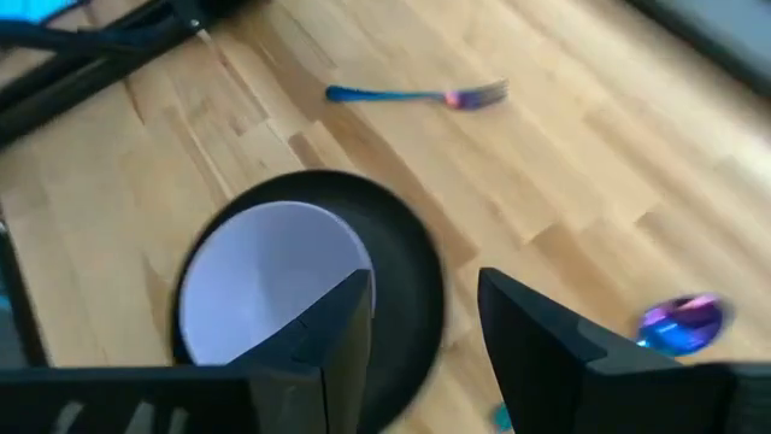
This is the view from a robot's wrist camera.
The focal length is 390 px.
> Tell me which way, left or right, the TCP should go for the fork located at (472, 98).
right
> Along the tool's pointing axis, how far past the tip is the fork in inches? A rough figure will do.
14
